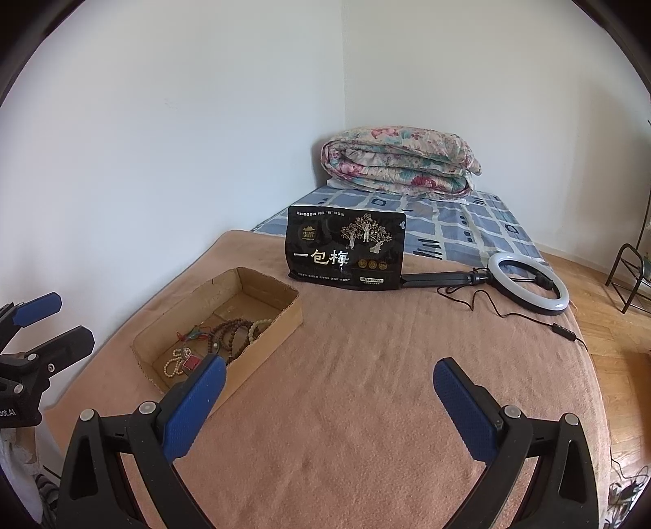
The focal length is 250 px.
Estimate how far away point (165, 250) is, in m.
0.52
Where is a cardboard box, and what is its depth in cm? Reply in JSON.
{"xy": [243, 292], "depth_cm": 48.9}
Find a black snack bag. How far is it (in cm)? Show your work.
Pixel: (333, 247)
Edge pixels: (285, 243), (402, 253)
Apparent span = √((402 - 285)² + (253 - 243)²) = 117 px
Actual span ≈ 23.3 cm
Depth = focal length × actual span / apparent span = 250 × 23.3 / 117 = 49.8 cm
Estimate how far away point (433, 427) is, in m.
0.26
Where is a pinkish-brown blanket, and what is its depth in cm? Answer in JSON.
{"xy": [340, 432], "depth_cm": 26.6}
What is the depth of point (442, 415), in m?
0.27
